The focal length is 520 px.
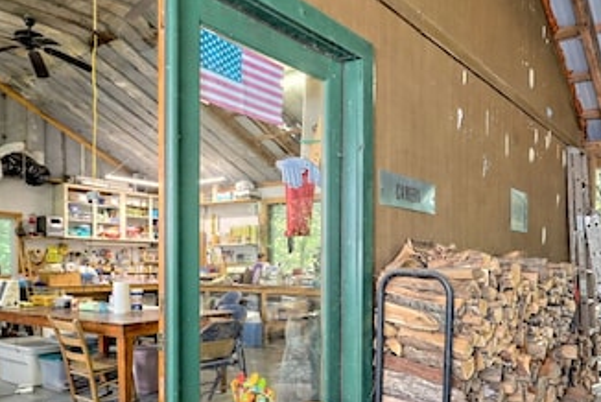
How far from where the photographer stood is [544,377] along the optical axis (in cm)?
343

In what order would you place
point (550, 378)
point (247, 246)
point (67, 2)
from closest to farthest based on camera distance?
point (247, 246), point (550, 378), point (67, 2)

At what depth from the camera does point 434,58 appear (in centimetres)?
367

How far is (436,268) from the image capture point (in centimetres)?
278

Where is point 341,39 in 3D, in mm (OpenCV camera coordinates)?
(207, -775, 2722)

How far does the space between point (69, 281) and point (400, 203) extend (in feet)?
26.9

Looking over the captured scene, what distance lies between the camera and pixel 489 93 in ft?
15.2

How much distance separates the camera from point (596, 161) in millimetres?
7236

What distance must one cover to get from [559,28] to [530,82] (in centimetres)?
125

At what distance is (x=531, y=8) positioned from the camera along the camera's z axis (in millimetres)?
5894

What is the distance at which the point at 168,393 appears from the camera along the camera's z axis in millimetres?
1762

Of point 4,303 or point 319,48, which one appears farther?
point 4,303

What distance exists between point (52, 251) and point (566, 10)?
9.07 metres

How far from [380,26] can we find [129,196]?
9.32 metres

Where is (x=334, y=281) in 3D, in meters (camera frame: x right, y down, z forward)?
(0.18, 0.42, 2.66)

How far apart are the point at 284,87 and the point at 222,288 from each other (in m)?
1.00

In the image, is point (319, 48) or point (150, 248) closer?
point (319, 48)

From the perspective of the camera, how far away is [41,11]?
741 centimetres

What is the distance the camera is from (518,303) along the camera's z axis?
306 cm

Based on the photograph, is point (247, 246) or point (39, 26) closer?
point (247, 246)

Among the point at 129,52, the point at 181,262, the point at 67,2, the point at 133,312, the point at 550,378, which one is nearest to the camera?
the point at 181,262

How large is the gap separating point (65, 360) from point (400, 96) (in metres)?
3.76

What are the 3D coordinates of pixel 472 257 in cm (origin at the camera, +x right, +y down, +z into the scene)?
(100, 34, 302)
